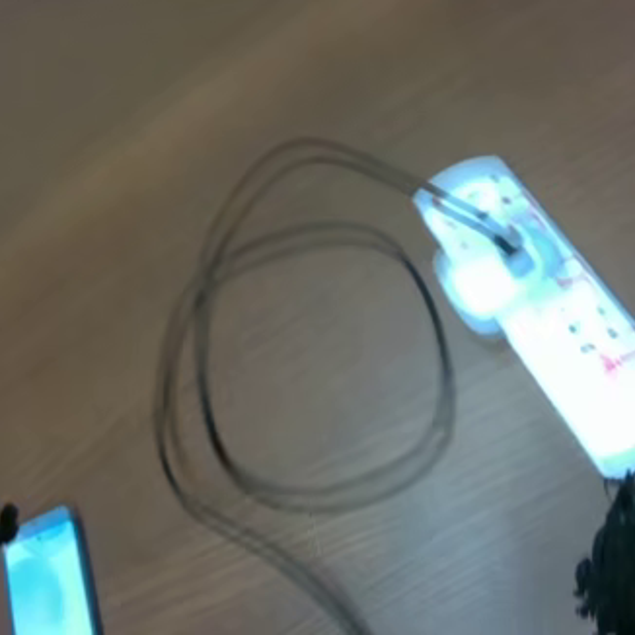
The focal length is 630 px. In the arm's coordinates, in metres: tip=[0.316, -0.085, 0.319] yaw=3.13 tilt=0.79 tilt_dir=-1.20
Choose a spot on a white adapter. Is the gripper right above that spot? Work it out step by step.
White adapter: at (530, 297)
Spot straight below the gripper: (494, 480)
Error right in the picture ≈ 0.033 m
Error up in the picture ≈ 0.102 m
Picture right, in the arm's axes = (cos(yaw), sin(yaw)) = (cos(3.13), sin(3.13)) = (-1.000, 0.012)
Picture up, in the arm's axes = (-sin(yaw), cos(yaw)) = (-0.012, -1.000)
Move = error right × picture right + error up × picture up = 0.033 × (-1.000, 0.012) + 0.102 × (-0.012, -1.000) = (-0.034, -0.102) m
New position = tip + move = (0.316, -0.085) + (-0.034, -0.102) = (0.282, -0.187) m
Length of the move = √((-0.034)² + (-0.102)²) = 0.108 m
Lined up (within 0.02 m)? 0.108 ≥ 0.02, so no
